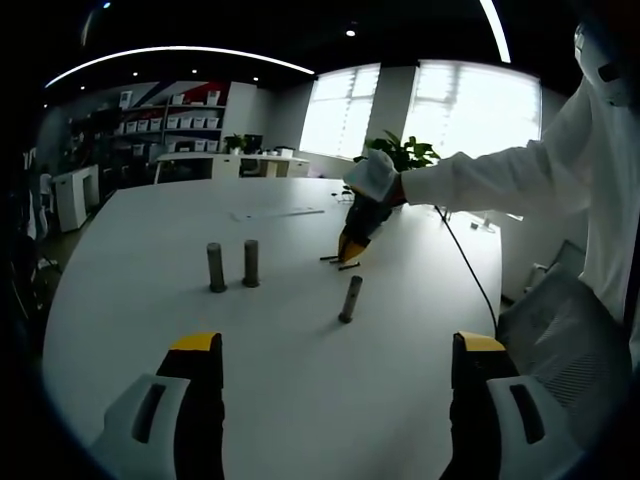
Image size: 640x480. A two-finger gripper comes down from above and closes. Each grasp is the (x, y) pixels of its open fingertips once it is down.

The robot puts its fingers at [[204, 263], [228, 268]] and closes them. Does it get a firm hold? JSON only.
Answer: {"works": true}

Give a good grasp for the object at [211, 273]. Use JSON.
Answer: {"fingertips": [[201, 268], [230, 265]]}

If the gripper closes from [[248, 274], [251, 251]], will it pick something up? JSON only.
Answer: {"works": true}

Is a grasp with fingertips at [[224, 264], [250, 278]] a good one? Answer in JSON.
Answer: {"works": false, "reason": "misses"}

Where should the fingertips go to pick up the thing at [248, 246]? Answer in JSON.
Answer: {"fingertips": [[238, 256], [264, 268]]}

